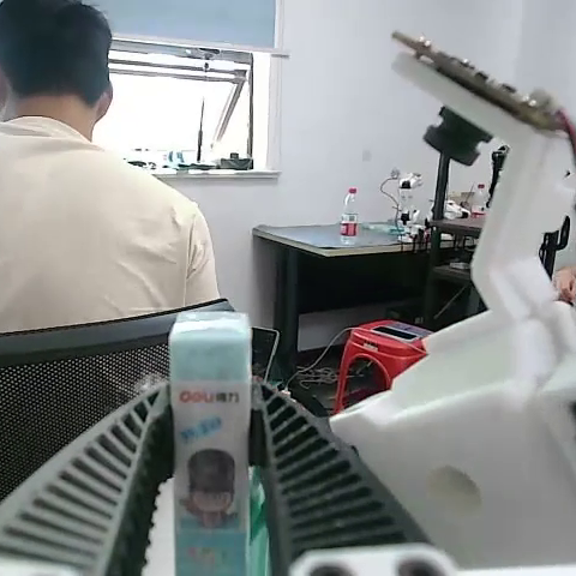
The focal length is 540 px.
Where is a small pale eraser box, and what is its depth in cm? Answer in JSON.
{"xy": [211, 445], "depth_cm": 12.2}
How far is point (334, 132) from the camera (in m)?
2.601
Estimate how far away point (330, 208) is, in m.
2.676
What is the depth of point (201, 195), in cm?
243.5
